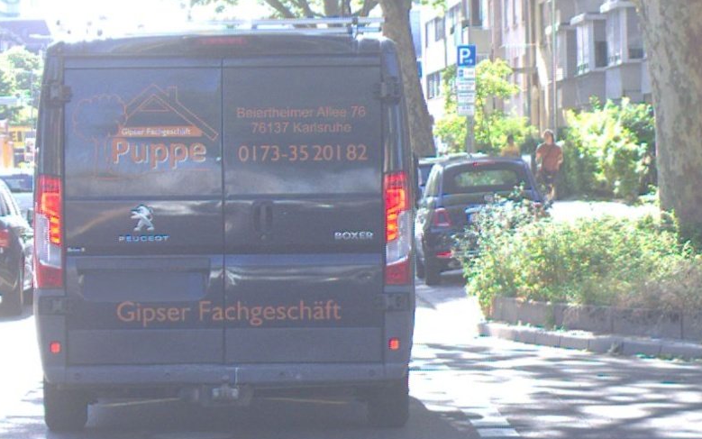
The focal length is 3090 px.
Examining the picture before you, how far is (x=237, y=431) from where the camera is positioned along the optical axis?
55.7 feet

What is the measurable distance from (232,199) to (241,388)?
0.97 m

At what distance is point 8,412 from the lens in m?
18.2

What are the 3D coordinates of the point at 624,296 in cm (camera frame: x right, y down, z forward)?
(223, 62, 2519)

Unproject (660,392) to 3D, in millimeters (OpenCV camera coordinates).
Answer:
(1950, 1084, 19494)

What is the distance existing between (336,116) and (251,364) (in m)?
1.34

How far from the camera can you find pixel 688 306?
24150 mm

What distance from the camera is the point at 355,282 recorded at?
15.8 meters

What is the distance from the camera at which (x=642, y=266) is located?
1060 inches

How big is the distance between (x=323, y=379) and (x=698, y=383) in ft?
17.3

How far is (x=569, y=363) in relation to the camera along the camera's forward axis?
2246 centimetres

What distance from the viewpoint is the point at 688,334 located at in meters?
24.2

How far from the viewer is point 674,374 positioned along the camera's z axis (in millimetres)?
21338

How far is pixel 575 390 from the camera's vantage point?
19.8 m

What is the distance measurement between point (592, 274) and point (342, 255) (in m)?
11.6

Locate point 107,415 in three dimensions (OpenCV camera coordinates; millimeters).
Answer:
(-1302, 1037, 16490)

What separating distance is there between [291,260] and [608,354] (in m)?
8.64

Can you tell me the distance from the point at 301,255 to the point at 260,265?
22 cm
